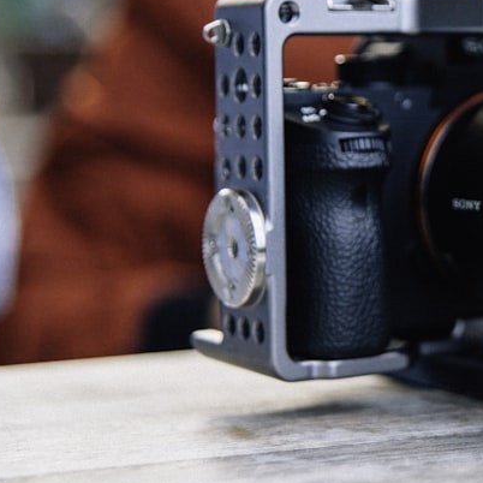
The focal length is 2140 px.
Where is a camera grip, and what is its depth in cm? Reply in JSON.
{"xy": [334, 242], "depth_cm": 58.8}
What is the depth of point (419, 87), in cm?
62.4
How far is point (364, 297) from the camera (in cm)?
59.7
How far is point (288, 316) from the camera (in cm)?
59.3
